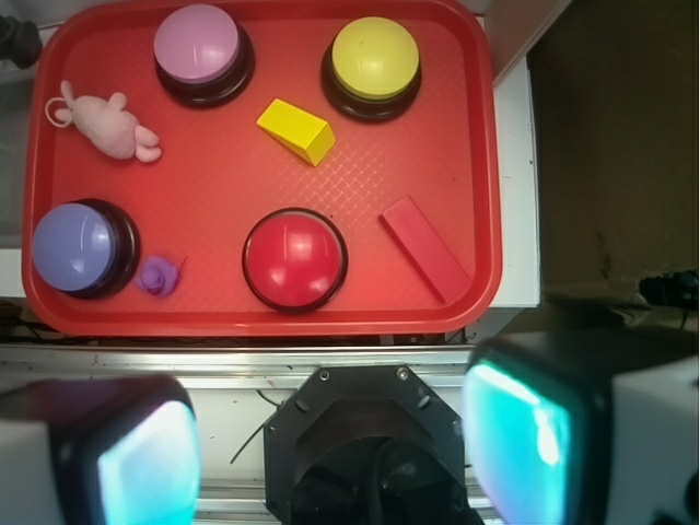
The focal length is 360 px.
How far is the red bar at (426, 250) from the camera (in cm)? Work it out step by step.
Real size ≈ 10.0 cm
Edge pixels: (393, 205), (460, 295)
Size in pixels = √((460 − 393)² + (295 − 205)²) = 112 px
Depth = focal length × real size ÷ size in pixels = 360 × 10.0 ÷ 112 = 32.1 cm
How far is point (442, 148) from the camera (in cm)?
33.2
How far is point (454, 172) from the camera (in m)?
0.33
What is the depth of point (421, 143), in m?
0.33
